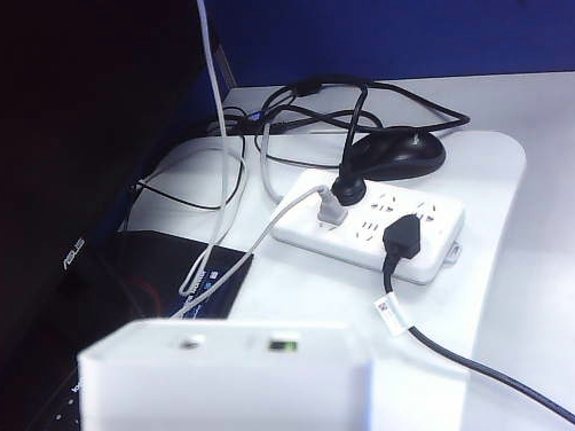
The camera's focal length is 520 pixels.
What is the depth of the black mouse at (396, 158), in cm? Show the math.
Actual size ≈ 4.9 cm
Edges: (394, 133), (398, 179)
Size in the image = √((398 − 394)² + (179 − 133)²) = 46 px
Depth = focal length × actual size ÷ size in the image = 520 × 4.9 ÷ 46 = 55.4 cm
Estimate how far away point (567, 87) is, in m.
0.68
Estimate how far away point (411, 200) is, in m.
0.52
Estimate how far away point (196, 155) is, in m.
0.71
